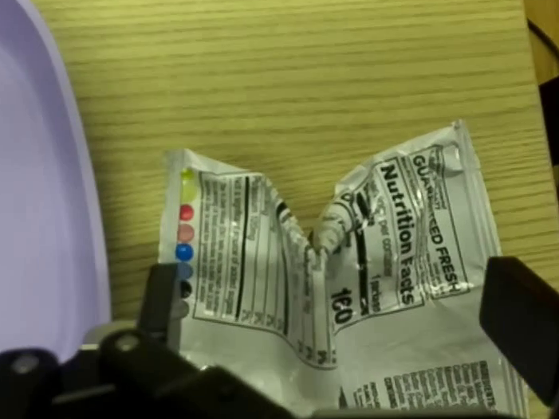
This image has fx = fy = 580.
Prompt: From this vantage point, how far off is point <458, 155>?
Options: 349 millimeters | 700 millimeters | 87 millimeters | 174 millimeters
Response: 174 millimeters

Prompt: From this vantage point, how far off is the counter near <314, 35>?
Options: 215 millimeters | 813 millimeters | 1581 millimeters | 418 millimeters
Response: 215 millimeters

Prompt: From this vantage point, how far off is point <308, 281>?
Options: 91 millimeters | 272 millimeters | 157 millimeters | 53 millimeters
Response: 157 millimeters

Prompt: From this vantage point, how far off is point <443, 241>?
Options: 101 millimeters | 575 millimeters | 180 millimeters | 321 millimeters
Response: 180 millimeters

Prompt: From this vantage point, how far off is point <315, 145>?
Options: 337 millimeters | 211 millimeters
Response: 211 millimeters

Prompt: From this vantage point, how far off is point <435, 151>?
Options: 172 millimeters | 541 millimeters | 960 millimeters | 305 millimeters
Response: 172 millimeters

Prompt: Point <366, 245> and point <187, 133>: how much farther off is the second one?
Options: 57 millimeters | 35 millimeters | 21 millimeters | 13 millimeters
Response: 35 millimeters

